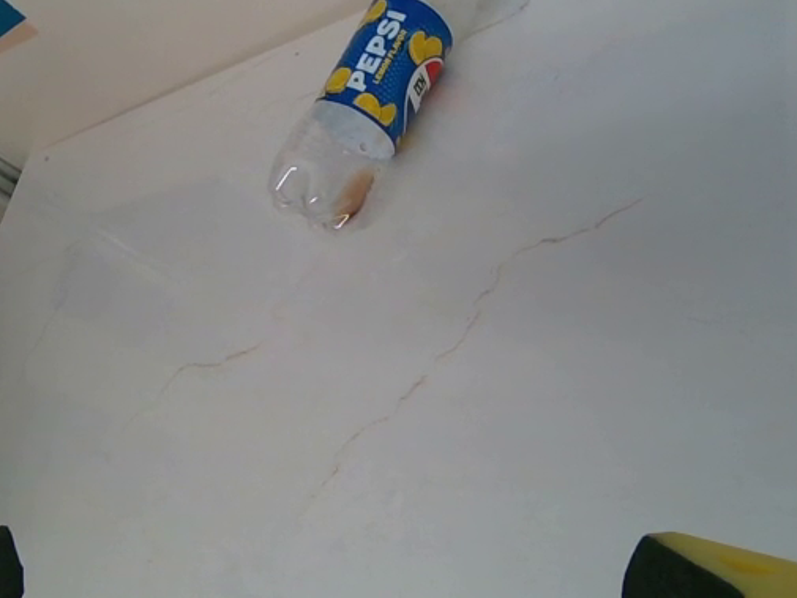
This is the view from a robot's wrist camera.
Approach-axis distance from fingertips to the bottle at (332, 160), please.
29 cm
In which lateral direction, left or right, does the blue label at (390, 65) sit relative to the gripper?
Right
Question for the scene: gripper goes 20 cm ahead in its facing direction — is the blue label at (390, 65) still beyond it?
Yep
